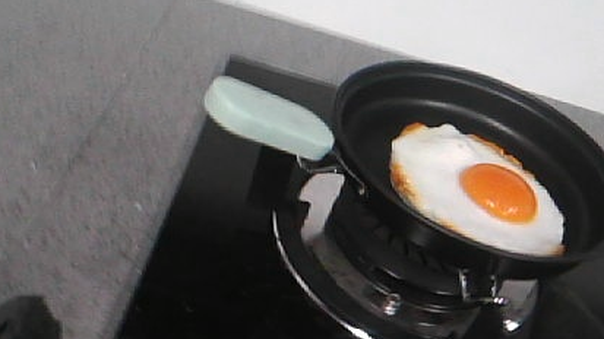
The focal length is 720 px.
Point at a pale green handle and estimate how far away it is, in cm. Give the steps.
Location: (249, 111)
Opposite edges: (205, 94), (331, 146)
Apparent span = √((331 - 205)² + (146 - 94)²) = 136 px
Actual span ≈ 6.1 cm
Distance = focal length · actual span / apparent span = 720 · 6.1 / 136 = 32.3 cm
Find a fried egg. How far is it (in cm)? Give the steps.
Location: (457, 177)
Opposite edges: (392, 152), (563, 225)
Apparent span = √((563 - 392)² + (225 - 152)²) = 186 px
Actual span ≈ 9.7 cm
Distance = focal length · actual span / apparent span = 720 · 9.7 / 186 = 37.5 cm
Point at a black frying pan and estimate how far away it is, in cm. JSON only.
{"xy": [392, 95], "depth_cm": 43.5}
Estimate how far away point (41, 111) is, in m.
0.447
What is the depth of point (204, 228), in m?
0.404
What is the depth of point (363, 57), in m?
0.630
